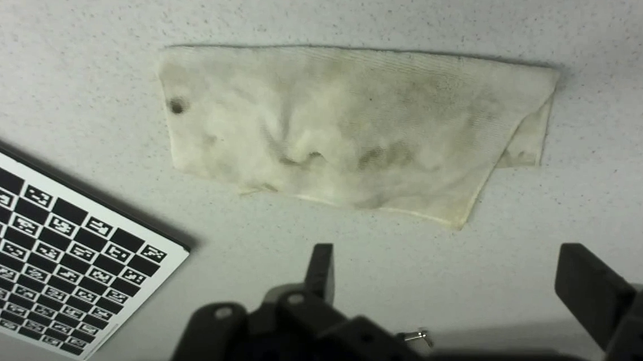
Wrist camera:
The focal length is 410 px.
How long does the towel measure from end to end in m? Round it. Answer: Estimated 0.33m.
